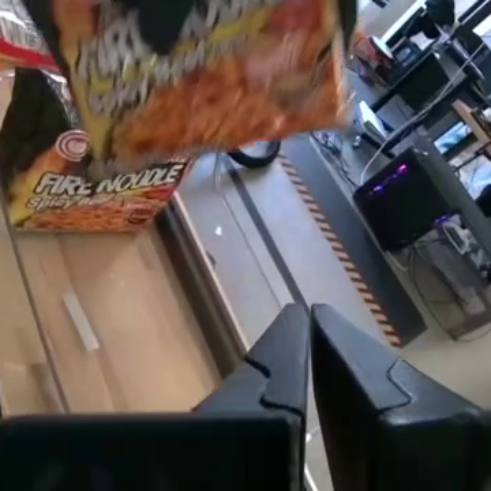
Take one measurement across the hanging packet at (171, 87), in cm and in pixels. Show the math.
Real size: about 11.3 cm
Edges: (71, 87), (344, 87)
Size in pixels = 344 - 71 = 273 px
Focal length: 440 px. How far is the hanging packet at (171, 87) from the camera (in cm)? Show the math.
Depth = focal length * real size / size in pixels = 440 * 11.3 / 273 = 18.2 cm
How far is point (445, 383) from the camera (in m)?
2.46
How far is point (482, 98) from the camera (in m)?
3.38
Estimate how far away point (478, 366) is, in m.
2.87
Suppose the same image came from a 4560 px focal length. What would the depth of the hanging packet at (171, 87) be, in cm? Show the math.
Depth = focal length * real size / size in pixels = 4560 * 11.3 / 273 = 188.7 cm
